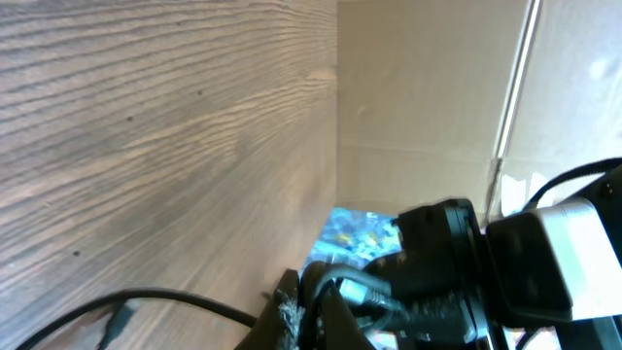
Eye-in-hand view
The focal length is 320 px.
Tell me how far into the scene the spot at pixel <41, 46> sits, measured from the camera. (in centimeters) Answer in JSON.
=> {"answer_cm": 18.9}
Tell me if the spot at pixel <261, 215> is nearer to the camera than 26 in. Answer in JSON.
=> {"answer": true}
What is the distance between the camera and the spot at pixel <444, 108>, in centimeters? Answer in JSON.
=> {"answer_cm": 82.7}
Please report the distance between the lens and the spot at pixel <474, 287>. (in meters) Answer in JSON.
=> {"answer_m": 0.169}
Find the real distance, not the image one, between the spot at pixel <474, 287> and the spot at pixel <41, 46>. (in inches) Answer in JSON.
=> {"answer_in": 11.3}
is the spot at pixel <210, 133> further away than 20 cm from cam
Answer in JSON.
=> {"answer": true}
